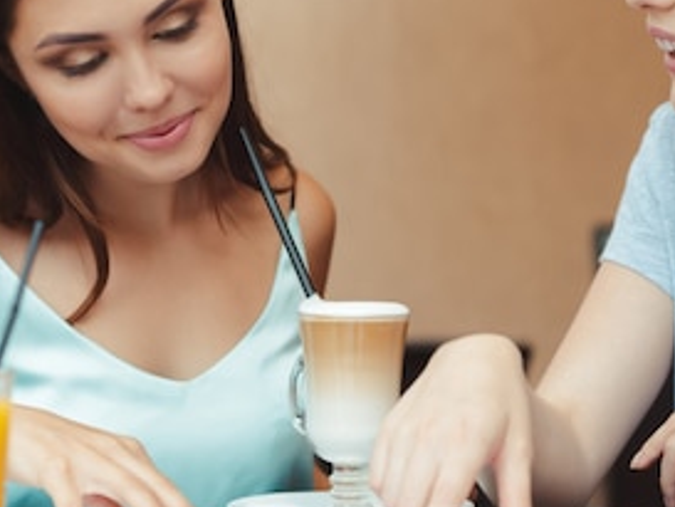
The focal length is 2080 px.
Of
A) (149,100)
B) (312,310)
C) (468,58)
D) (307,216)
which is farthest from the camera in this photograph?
(468,58)

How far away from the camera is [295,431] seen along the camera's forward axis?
209 centimetres

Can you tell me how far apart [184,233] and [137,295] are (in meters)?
0.11

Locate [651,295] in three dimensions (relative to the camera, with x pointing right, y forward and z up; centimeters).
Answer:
(31, 202, -4)

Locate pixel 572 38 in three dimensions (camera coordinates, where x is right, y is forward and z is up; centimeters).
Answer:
(61, 537, 56)

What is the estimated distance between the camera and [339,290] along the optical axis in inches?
221

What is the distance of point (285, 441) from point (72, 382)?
0.22m

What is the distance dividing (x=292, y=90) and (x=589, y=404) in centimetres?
389

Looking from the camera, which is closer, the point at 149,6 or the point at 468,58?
the point at 149,6

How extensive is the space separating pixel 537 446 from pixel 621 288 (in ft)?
1.34

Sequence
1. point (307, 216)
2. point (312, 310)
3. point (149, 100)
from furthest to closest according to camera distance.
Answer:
point (307, 216), point (149, 100), point (312, 310)

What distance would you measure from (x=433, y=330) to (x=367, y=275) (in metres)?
0.23

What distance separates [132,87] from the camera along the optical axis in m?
1.93

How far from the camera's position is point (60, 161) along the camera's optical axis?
7.09 feet

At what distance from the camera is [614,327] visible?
6.54 ft

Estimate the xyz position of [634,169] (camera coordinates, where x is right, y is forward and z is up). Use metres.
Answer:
(0.30, 2.11, 0.09)

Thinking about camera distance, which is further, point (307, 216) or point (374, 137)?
point (374, 137)

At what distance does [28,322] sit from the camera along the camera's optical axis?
2.09 metres

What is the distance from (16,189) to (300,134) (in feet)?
11.9

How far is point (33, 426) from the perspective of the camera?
1.57 metres

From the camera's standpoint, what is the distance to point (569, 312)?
5449 millimetres

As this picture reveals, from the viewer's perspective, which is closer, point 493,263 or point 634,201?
point 634,201

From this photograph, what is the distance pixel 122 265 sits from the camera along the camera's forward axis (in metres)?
2.15
